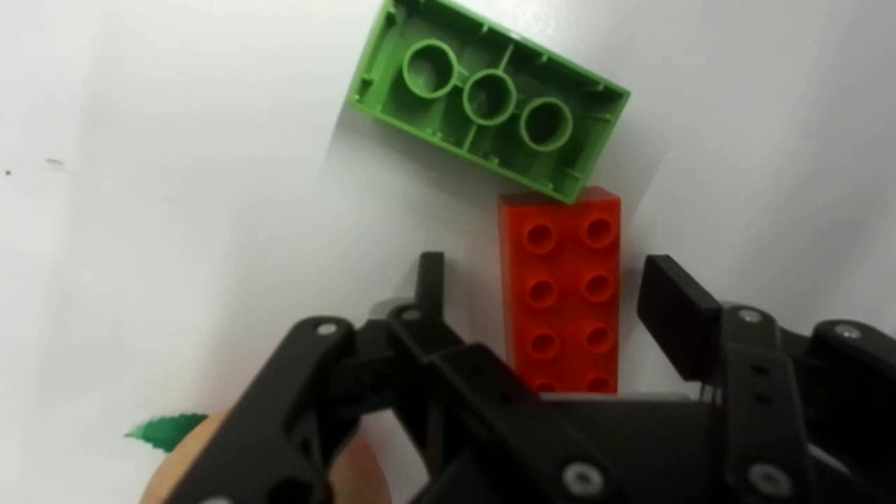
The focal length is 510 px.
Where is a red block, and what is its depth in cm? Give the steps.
Position in the image: (568, 315)
Edges: (503, 290), (619, 290)
Size in pixels = 619 - 503 = 116 px
Real size ≈ 3.4 cm
Distance = focal length × real size / size in pixels = 510 × 3.4 / 116 = 14.9 cm
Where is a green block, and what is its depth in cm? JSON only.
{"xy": [489, 97], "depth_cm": 13.5}
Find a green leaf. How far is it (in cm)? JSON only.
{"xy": [168, 431], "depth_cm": 17.6}
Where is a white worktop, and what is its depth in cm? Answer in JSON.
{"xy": [211, 211], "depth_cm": 16.0}
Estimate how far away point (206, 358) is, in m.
0.173
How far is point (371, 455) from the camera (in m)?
0.165
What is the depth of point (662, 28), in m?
0.152
